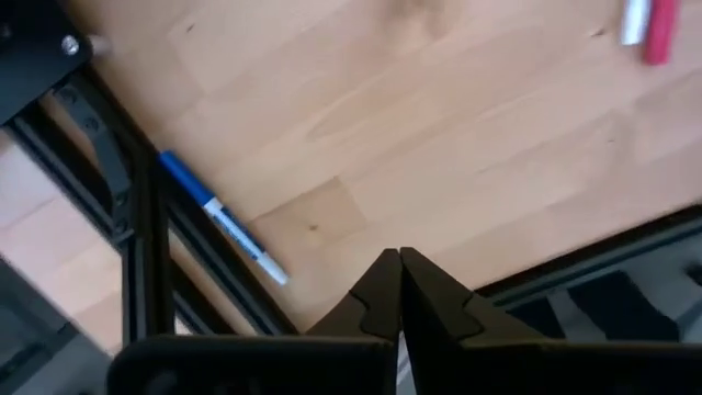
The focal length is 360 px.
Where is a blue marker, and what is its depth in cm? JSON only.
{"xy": [203, 195], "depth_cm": 26.1}
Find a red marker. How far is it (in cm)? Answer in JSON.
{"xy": [656, 38], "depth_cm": 20.6}
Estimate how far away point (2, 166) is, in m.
0.270
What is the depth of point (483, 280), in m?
0.285
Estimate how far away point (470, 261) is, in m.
0.279
